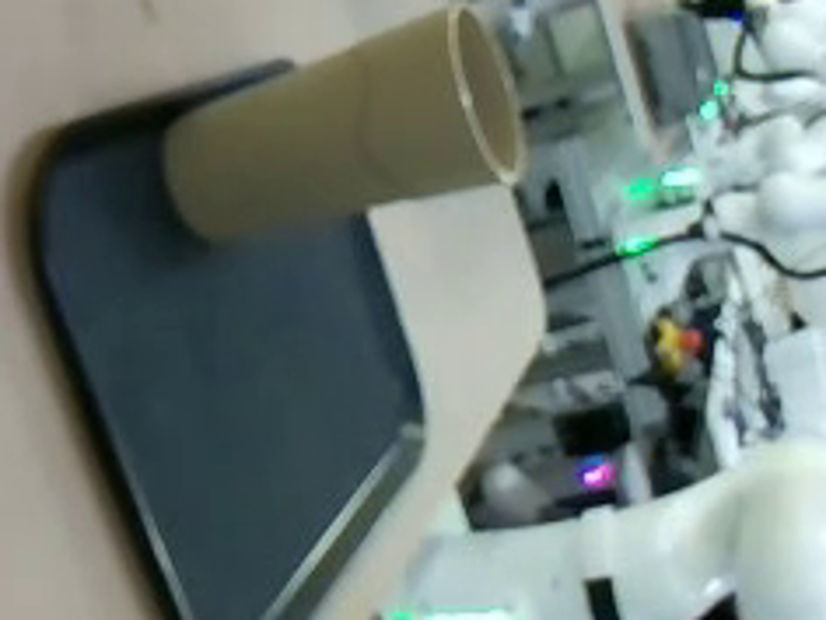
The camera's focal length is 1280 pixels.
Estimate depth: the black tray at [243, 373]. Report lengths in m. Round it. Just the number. 0.64
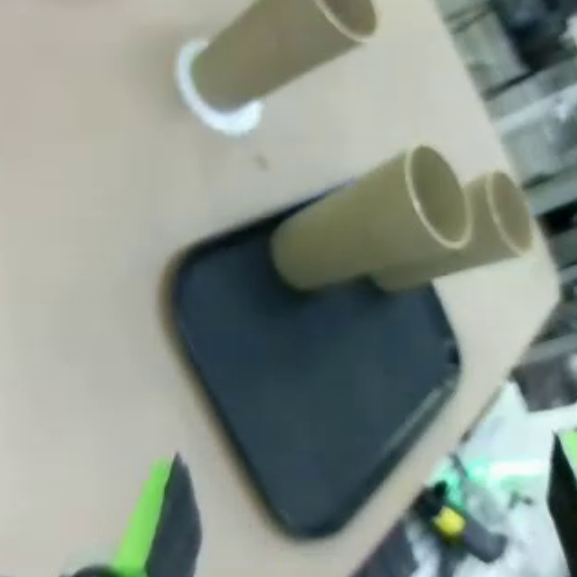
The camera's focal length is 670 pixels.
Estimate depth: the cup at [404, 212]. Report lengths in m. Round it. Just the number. 0.48
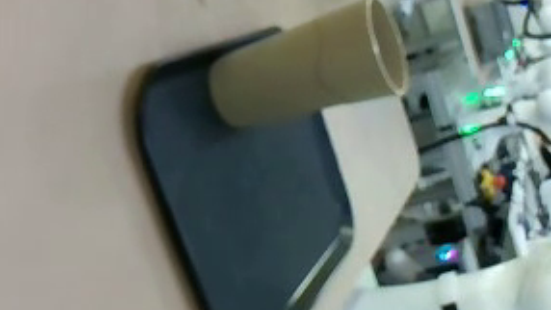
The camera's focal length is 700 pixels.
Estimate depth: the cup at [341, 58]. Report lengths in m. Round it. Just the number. 0.56
